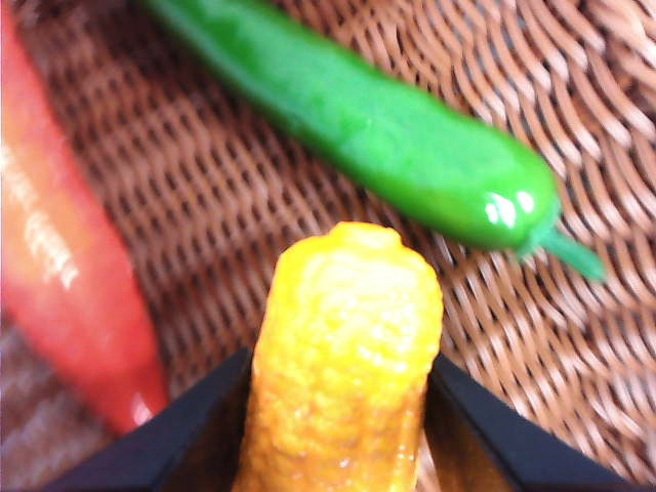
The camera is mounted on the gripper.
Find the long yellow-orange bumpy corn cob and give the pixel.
343,359
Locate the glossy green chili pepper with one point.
379,127
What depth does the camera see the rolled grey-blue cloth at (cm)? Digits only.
not in view
